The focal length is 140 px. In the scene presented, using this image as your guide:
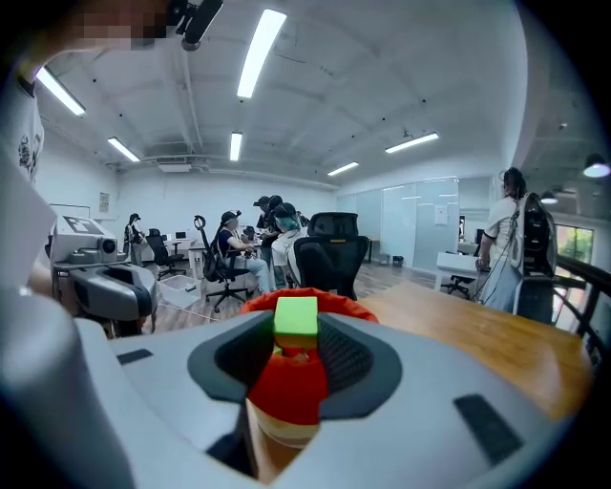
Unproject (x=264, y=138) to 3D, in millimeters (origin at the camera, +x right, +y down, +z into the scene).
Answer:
(-905, -2915, 3412)

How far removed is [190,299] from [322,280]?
1923 millimetres

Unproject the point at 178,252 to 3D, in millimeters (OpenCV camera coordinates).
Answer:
(-3096, 236, 3102)

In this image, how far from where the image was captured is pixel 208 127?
8.507 ft

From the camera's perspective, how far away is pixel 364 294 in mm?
2170

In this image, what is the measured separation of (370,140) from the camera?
10.635 ft

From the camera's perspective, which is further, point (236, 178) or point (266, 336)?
point (236, 178)

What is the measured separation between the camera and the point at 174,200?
10.971 ft

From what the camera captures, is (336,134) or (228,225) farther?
(336,134)

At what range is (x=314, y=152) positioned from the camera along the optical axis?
13.792 ft

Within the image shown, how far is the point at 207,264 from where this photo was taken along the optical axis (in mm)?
1728

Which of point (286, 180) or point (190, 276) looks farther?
point (286, 180)

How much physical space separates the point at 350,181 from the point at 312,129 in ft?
8.493

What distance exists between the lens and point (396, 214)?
370.2 centimetres

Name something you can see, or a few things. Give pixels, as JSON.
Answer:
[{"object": "red container", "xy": [285, 382]}]

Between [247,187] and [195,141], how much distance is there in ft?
6.622

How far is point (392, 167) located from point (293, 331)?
5114 millimetres

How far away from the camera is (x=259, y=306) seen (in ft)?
0.660
